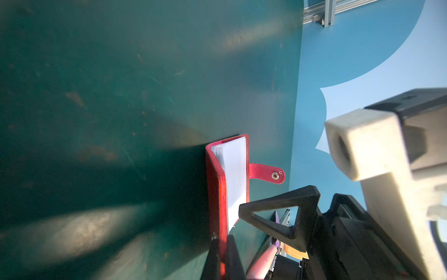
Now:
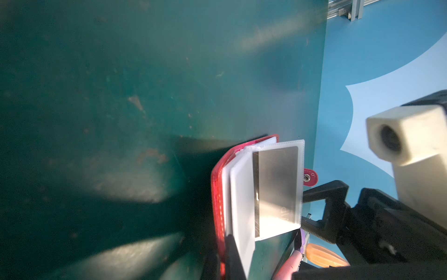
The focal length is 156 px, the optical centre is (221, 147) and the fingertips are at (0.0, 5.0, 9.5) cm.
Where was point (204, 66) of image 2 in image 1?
[162, 64]
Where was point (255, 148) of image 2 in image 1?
[220, 148]
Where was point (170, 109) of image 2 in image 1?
[119, 106]
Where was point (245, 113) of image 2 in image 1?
[212, 112]
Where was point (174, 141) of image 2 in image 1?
[125, 138]
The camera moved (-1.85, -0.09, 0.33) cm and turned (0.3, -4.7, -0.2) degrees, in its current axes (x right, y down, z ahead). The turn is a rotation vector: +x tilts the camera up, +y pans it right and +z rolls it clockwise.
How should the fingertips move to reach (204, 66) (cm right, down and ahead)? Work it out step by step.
Same point in image 1: (162, 64)
Lens distortion: small
Without the rotation = (162, 64) rotated by (-0.3, 4.7, 0.2) degrees = (177, 67)
Shift in x = 177 - 204 = -27 px
Pixels from centre = 177 - 221 = -44 px
Depth = (focal length * move right - pixels from centre * move ahead) / shift = (156 * (-1.85) - (-44) * 0.33) / (-27) = (-288.6 - (-14.52)) / (-27) = -274.08 / (-27) = 10.2 cm
Right of the camera ~ -1.1 cm
Down from the camera ~ -4.9 cm
From the fingertips = (right, down, depth) - fingertips = (-1.1, -4.9, 10.2) - (0.0, 5.0, 9.5) = (-1.1, -9.9, 0.7) cm
Between the fingers? no
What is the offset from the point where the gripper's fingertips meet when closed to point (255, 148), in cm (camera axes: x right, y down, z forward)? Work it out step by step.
Same point in image 1: (220, 148)
Lens distortion: small
Without the rotation = (220, 148) rotated by (-0.3, 4.7, 0.2) degrees = (233, 149)
Shift in x = 233 - 255 = -22 px
Pixels from centre = 233 - 221 = 12 px
Depth = (focal length * move right - pixels from centre * move ahead) / shift = (156 * (-1.85) - 12 * 0.33) / (-22) = (-288.6 - 3.96) / (-22) = -292.56 / (-22) = 13.3 cm
Right of the camera = (x - centre x) * depth / focal length = (255 - 221) * 13.3 / 156 = 2.9 cm
Down from the camera = (y - centre y) * depth / focal length = (148 - 147) * 13.3 / 156 = 0.1 cm
From the fingertips = (right, down, depth) - fingertips = (2.9, 0.1, 13.3) - (0.0, 5.0, 9.5) = (2.9, -4.9, 3.8) cm
Between the fingers? no
